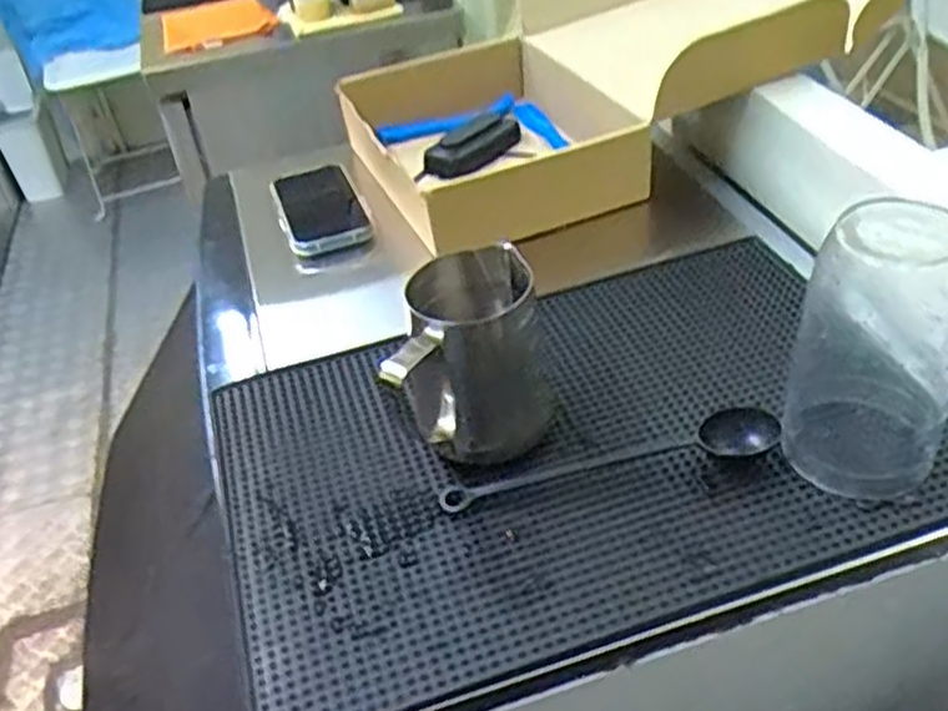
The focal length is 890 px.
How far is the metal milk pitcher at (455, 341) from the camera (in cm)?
54.2
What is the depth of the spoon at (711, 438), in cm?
53.3
